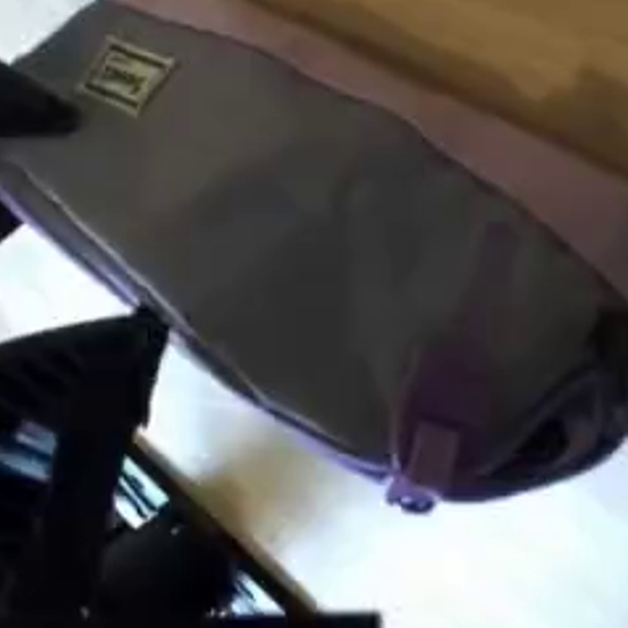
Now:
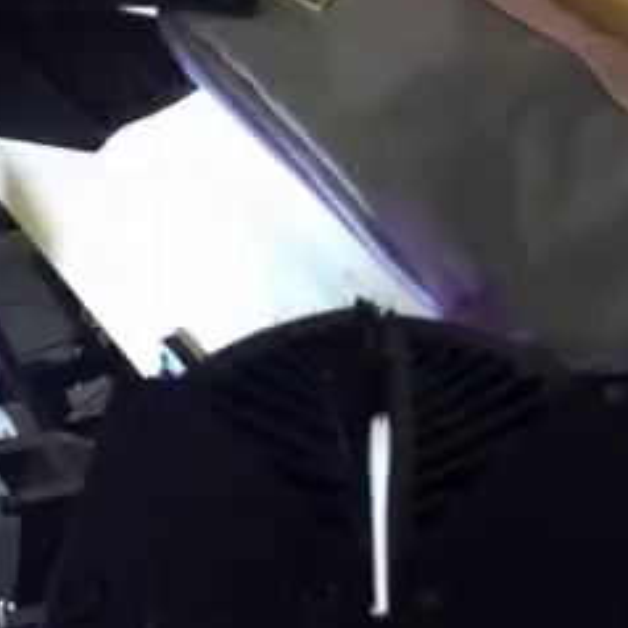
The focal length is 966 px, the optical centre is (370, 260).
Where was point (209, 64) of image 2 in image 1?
[21, 191]
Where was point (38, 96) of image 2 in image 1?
out of view
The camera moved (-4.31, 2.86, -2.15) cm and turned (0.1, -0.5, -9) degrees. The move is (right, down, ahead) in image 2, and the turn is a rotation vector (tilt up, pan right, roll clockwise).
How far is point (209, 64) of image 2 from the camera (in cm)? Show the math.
In image 1: (21, 191)
Lens distortion: small
Without the rotation = (21, 191) rotated by (-0.1, 0.5, 9) degrees = (45, 140)
Shift in x = 45 - 209 = -164 px
Pixels from centre = 45 - 370 = -325 px
Depth = (focal length × move right - pixels from centre × move ahead) / shift = (966 × (-4.31) - (-325) × (-2.15)) / (-164) = (-4163.46 - 698.75) / (-164) = -4862.21 / (-164) = 29.6 cm
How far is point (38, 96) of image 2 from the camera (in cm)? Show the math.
In image 1: out of view, so can't triangulate
Estimated depth ≈ 32.5 cm
